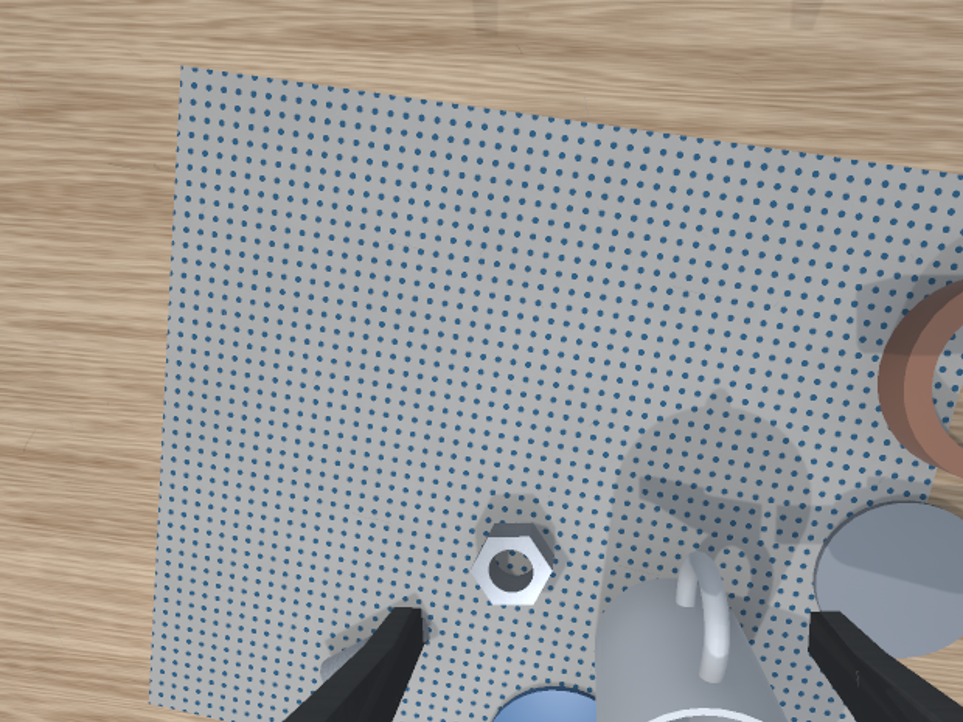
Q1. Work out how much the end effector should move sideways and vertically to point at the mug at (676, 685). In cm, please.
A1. Move 3.4 cm to the right and 7.1 cm down.

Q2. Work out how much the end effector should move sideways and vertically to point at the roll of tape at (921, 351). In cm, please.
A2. Move 15.2 cm to the right and 5.7 cm up.

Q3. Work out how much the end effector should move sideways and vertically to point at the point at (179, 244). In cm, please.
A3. Move 22.6 cm to the left and 11.2 cm up.

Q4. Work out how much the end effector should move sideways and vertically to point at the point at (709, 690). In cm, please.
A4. Move 4.5 cm to the right and 7.0 cm down.

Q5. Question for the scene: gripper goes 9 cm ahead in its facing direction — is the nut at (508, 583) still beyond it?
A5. yes

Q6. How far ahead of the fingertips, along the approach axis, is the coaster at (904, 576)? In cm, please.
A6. 15.8 cm more.

